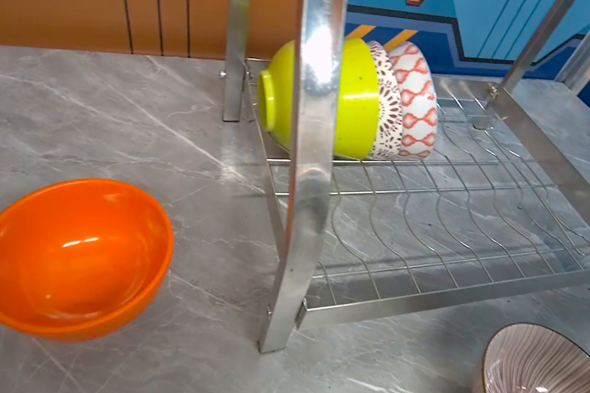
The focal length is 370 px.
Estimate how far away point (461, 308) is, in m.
0.354
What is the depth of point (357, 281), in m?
0.343
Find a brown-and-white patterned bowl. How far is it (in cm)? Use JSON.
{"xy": [535, 365], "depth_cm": 29.8}
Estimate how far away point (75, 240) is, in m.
0.269
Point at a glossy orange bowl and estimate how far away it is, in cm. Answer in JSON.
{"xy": [72, 258], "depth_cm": 26.5}
